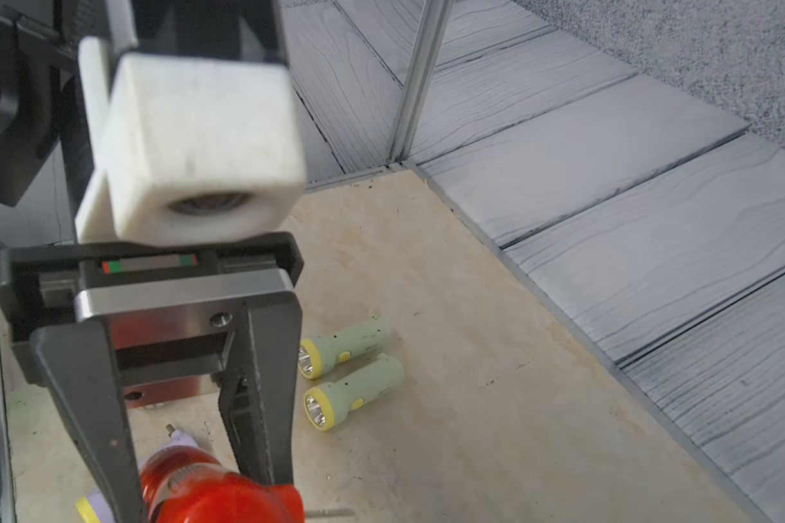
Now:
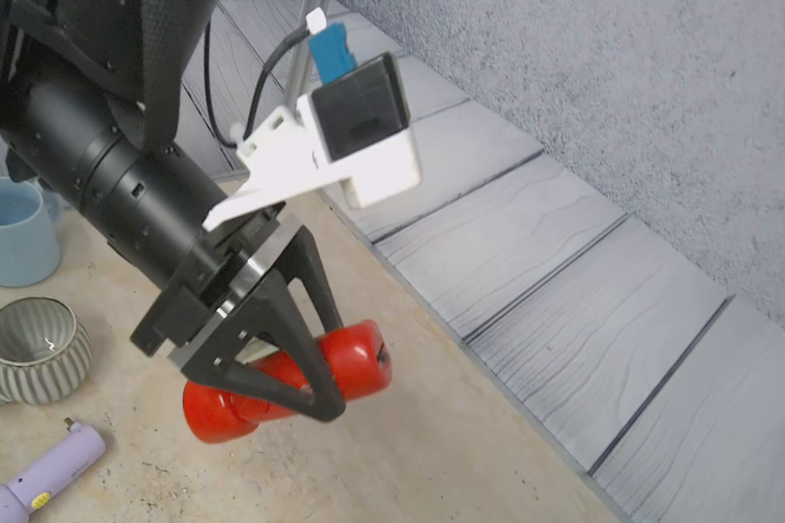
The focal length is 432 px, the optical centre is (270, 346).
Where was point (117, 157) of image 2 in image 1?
moved
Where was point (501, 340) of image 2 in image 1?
[671, 367]
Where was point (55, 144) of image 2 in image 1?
moved
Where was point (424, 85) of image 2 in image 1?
[575, 62]
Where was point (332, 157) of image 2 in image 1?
moved
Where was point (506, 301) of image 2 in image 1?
[680, 320]
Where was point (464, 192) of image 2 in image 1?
[624, 186]
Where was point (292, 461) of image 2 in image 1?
[395, 491]
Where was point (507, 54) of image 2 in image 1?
[696, 11]
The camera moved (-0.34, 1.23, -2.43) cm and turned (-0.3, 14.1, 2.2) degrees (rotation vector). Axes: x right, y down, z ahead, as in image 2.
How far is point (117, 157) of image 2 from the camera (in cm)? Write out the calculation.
Same point in image 1: it moved, so can't triangulate
Estimated depth ≈ 19.4 cm
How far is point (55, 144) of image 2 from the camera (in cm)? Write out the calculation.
Same point in image 1: it moved, so can't triangulate
Estimated depth ≈ 19.3 cm
